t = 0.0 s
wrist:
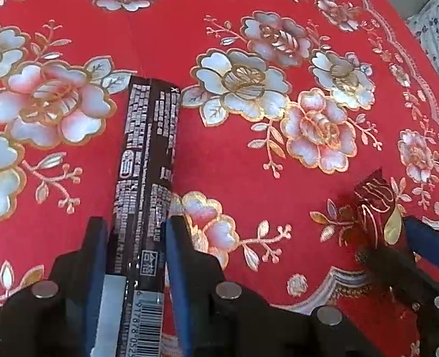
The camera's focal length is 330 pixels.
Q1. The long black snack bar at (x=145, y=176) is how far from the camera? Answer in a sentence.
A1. It's roughly 5in from the lens.

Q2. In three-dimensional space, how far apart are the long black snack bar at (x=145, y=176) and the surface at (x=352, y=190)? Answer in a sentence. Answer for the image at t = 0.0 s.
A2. They're about 5in apart.

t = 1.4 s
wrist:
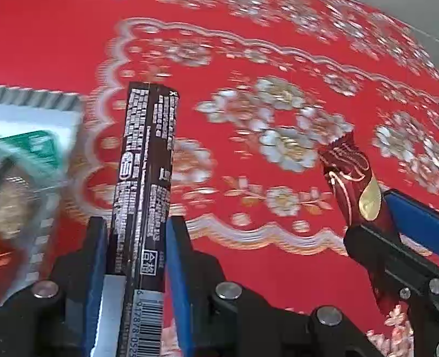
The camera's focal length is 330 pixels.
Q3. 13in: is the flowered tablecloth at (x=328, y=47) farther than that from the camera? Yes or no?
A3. Yes.

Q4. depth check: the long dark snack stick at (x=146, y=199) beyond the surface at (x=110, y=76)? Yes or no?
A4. No.

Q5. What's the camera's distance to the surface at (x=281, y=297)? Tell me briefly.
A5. Maybe 9in.

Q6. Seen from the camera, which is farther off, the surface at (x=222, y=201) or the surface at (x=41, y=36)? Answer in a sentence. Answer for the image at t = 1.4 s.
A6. I'd go with the surface at (x=41, y=36).

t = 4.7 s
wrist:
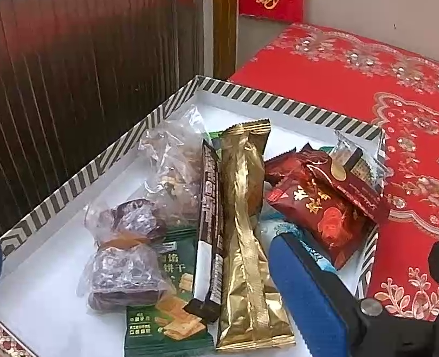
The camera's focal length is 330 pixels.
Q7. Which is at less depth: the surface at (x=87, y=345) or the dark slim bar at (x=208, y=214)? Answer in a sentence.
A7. Pretty sure it's the surface at (x=87, y=345).

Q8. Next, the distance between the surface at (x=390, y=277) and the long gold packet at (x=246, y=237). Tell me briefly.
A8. About 5in.

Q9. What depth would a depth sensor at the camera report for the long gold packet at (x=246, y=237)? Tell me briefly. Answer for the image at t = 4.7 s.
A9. 8in, roughly.

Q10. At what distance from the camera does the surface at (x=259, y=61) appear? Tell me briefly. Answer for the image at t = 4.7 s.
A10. 21in from the camera.

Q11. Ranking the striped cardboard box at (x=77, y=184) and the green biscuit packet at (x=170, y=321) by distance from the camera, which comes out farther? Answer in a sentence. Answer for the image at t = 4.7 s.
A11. The striped cardboard box sits farther back.

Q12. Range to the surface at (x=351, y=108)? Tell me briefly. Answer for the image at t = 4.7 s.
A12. Depth: 17in.

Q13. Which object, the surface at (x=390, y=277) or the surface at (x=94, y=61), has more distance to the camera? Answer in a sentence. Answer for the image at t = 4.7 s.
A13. I think the surface at (x=94, y=61).

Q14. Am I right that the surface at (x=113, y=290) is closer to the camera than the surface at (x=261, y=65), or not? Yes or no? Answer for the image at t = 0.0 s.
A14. Yes.

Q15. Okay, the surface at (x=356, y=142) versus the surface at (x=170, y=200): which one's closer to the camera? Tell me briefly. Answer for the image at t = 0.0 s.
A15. the surface at (x=170, y=200)

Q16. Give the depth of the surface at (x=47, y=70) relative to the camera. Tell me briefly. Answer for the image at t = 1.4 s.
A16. 11in from the camera.

